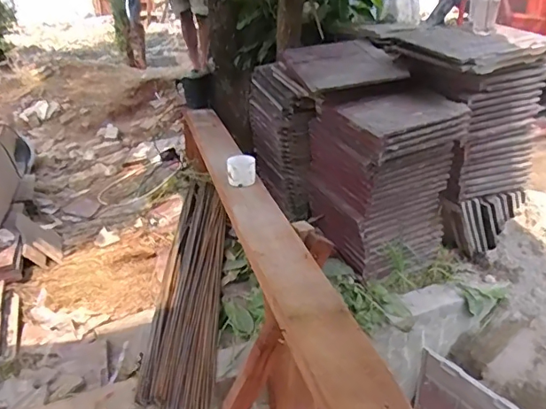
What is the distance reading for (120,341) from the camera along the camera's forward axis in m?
1.533

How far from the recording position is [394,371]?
1634 millimetres

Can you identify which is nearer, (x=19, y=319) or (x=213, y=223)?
(x=19, y=319)

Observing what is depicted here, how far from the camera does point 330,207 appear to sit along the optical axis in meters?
1.910

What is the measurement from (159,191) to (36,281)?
773 millimetres

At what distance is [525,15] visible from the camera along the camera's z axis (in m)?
2.065

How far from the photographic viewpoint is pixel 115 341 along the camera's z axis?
1535 mm

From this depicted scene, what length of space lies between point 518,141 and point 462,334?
683mm

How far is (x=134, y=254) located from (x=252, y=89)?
0.863 metres

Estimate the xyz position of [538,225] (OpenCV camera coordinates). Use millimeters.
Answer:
(931, 73, 1733)

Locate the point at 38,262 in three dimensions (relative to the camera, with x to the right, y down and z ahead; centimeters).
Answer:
(-91.1, 22.6, 194.5)

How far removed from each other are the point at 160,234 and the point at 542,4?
179.8 cm

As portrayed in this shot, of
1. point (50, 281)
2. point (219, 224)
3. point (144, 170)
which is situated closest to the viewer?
point (50, 281)

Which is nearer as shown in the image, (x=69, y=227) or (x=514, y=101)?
(x=514, y=101)

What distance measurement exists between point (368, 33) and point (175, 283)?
121.9 cm

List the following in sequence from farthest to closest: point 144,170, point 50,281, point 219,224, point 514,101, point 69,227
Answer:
1. point 144,170
2. point 69,227
3. point 219,224
4. point 50,281
5. point 514,101

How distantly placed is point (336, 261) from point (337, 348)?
0.873m

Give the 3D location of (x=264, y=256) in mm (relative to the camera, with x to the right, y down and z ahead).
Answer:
(-18, 114, 1090)

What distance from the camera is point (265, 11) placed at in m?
2.283

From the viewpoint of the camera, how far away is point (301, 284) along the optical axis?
1.002 metres

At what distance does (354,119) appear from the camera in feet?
5.224

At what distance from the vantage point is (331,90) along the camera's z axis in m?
1.563

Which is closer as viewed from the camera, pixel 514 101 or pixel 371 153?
pixel 371 153
